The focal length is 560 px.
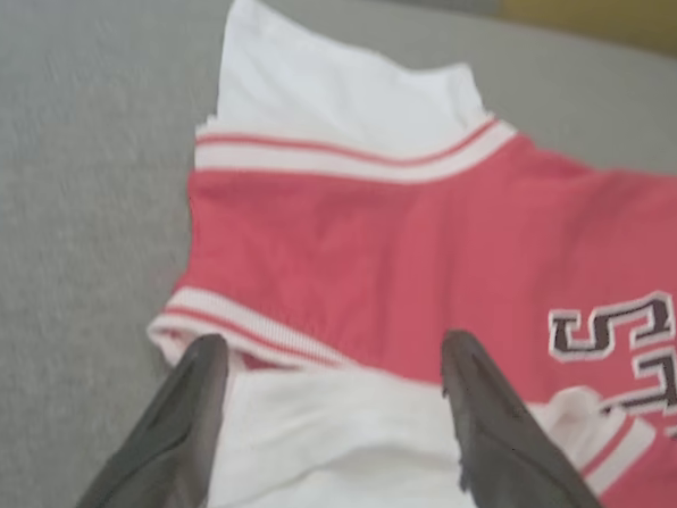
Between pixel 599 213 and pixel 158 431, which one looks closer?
pixel 158 431

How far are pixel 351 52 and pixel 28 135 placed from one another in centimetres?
16.7

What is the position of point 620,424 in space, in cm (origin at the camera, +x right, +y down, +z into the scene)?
(9.7, 5.9, 18.7)

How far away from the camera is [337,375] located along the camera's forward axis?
0.17 meters

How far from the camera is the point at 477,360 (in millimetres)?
94

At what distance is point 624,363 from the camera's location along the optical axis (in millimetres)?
226

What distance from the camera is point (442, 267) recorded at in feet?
0.72

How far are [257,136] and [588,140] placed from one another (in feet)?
0.75

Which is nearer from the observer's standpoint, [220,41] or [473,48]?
[220,41]

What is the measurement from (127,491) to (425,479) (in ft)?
0.37

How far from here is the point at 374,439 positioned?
15.7cm

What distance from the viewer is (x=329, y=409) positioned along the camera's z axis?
159 millimetres

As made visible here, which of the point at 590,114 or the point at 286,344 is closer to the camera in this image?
the point at 286,344

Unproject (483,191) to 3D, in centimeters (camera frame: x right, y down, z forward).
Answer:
(6.5, -2.7, 25.1)

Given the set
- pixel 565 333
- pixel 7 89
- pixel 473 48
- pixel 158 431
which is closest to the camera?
pixel 158 431

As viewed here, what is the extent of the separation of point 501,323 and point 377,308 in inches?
2.10

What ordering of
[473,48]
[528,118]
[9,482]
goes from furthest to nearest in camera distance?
[473,48] > [528,118] > [9,482]

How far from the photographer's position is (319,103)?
25.7 centimetres

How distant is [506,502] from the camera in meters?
0.08

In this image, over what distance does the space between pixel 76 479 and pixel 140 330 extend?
4.6 cm

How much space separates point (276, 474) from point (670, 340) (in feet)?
0.60

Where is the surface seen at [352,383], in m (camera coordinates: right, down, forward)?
(0.004, 0.039, 0.164)

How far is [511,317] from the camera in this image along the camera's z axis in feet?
0.72
